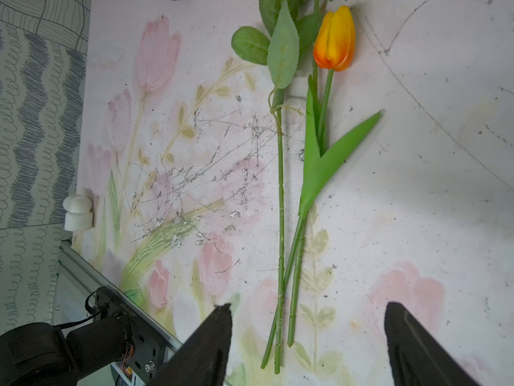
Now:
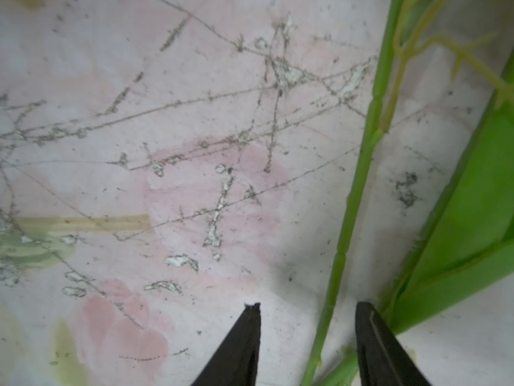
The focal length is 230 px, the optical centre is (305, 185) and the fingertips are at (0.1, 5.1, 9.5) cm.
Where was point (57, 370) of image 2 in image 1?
[192, 288]
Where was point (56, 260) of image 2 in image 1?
[194, 229]
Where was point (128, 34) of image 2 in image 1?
[214, 135]
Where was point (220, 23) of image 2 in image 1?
[238, 122]
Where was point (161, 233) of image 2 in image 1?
[227, 204]
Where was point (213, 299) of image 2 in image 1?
[246, 228]
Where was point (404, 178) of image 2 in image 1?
[300, 151]
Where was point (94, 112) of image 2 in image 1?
[206, 164]
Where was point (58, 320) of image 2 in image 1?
[193, 259]
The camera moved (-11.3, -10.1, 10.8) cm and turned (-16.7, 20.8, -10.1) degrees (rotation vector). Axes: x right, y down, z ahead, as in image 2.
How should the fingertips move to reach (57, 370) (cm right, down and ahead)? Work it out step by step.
Match in image 1: (192, 288)
Lens distortion: small
Corrected for the turn = (192, 288) rotated by (16.7, -20.8, 10.1) degrees = (60, 200)
Shift in y = 200 − 370 = -170 px
Pixels from centre = 200 − 185 = 15 px
Depth = (focal length × move down − pixels from centre × move ahead) / shift = (230 × (-10.1) − 15 × 10.8) / (-170) = (-2323 − 162) / (-170) = -2485 / (-170) = 14.6 cm
Right of the camera ≈ -15.8 cm
Down from the camera ≈ 11.0 cm
Offset = (right, down, depth) − fingertips = (-15.8, 11.0, 14.6) − (0.1, 5.1, 9.5) = (-15.9, 5.9, 5.1) cm
Between the fingers? no
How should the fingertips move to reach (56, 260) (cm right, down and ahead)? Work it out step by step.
Match in image 1: (194, 229)
Lens distortion: small
Corrected for the turn = (194, 229) rotated by (16.7, -20.8, 10.1) degrees = (60, 128)
Shift in y = 128 − 260 = -132 px
Pixels from centre = 128 − 185 = -57 px
Depth = (focal length × move down − pixels from centre × move ahead) / shift = (230 × (-10.1) − (-57) × 10.8) / (-132) = (-2323 − (-615.6)) / (-132) = -1707.4 / (-132) = 12.9 cm
Right of the camera ≈ -14.0 cm
Down from the camera ≈ 4.0 cm
Offset = (right, down, depth) − fingertips = (-14.0, 4.0, 12.9) − (0.1, 5.1, 9.5) = (-14.1, -1.1, 3.4) cm
Between the fingers? no
